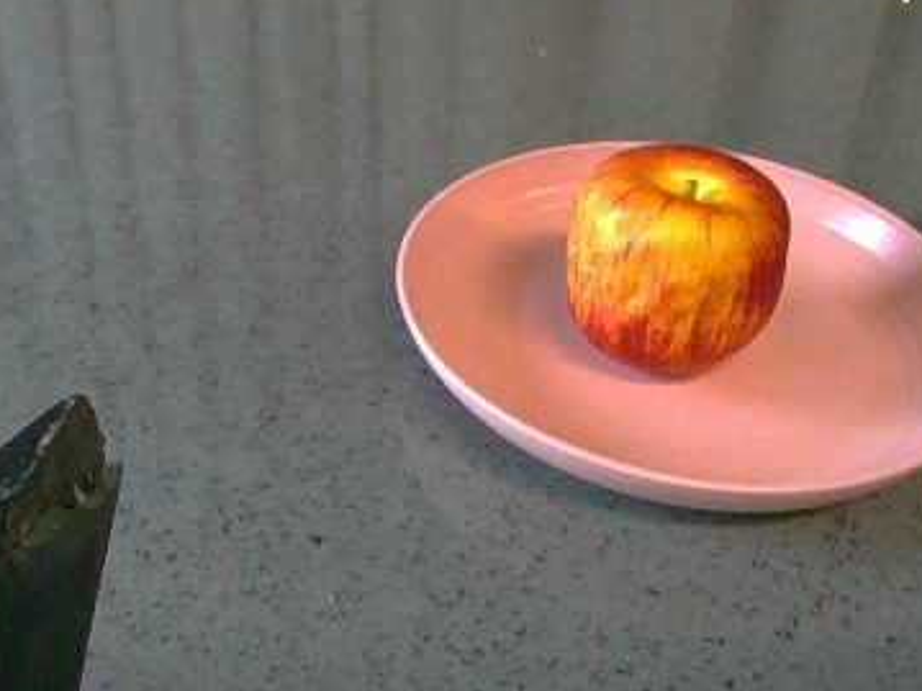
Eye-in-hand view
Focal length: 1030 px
Operator: In a per-half count of items, which half's total, right or left, does the apple not add to?
Robot: Left
Operator: Fill the blank with right or left so the sentence is incorrect for the camera view: 'The gripper is not to the ___ of the apple.'
Robot: Left
